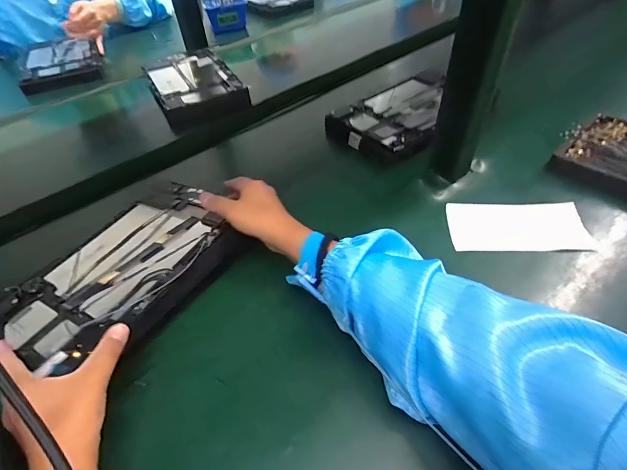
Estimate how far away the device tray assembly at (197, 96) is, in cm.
72.2
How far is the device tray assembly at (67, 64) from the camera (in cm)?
81.0
